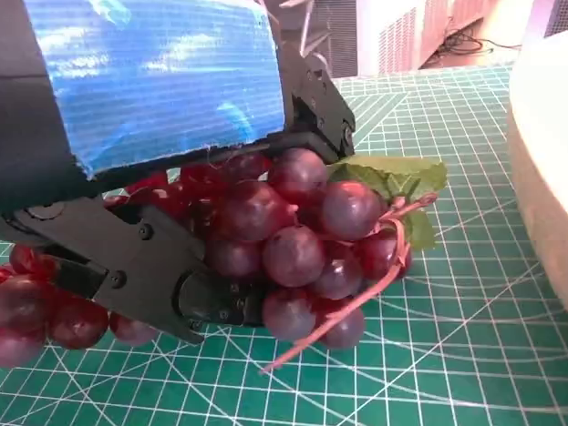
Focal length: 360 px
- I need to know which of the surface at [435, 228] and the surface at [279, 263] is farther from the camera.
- The more distant is the surface at [435, 228].
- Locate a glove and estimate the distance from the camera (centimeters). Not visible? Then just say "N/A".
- N/A
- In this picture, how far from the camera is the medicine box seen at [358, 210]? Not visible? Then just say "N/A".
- N/A
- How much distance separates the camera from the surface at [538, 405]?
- Roughly 10.7cm from the viewpoint.
